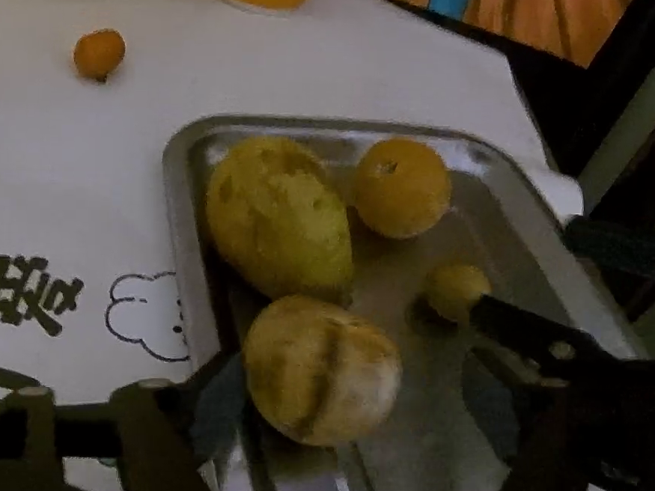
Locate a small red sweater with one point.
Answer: Can't see any small red sweater.
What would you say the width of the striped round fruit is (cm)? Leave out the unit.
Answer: 5.0
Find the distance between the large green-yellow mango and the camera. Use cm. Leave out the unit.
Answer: 19.0
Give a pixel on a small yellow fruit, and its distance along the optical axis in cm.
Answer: (454, 289), 22.5cm
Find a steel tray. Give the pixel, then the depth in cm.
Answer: (183, 183), 23.0cm
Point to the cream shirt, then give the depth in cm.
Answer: Cream shirt not found.
